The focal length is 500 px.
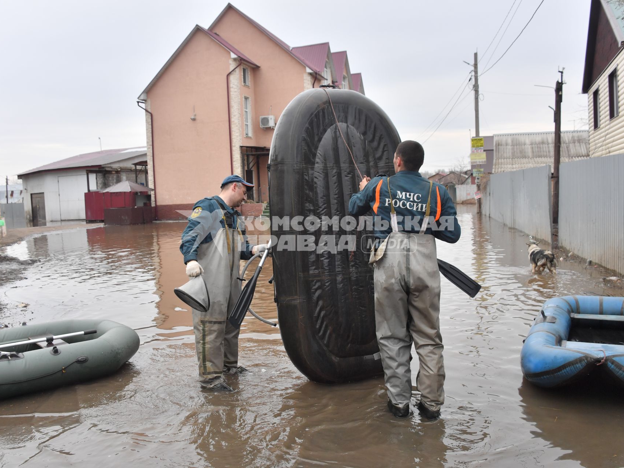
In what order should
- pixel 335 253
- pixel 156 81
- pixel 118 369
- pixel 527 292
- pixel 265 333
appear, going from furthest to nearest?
pixel 156 81 → pixel 527 292 → pixel 265 333 → pixel 118 369 → pixel 335 253

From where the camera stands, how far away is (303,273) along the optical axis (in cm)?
425

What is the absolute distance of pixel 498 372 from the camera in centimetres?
483

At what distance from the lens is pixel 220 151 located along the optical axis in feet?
95.9

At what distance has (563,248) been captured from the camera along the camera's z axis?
12658 mm

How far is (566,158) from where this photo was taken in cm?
3809

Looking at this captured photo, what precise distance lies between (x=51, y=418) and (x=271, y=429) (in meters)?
1.86

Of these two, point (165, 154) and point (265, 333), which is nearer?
point (265, 333)

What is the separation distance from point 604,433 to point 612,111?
17323mm

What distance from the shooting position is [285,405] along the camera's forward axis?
13.8 ft

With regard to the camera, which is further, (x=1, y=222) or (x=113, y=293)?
(x=1, y=222)

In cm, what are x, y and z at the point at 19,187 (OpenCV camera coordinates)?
(-4434, -708, 7577)

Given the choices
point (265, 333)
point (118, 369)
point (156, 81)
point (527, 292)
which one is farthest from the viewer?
point (156, 81)

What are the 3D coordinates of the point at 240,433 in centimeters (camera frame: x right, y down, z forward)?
(-53, 149, 372)

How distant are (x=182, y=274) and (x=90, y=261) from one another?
14.2 feet

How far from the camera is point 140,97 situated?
3078 centimetres

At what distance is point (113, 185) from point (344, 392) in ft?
114

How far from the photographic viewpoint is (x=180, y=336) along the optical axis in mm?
6572

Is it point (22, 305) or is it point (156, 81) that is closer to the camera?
point (22, 305)

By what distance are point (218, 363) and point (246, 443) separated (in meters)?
1.14

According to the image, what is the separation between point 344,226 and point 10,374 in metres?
3.19

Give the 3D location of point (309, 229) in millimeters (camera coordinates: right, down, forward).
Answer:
(-22, -43, 4258)

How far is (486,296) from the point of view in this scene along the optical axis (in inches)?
318
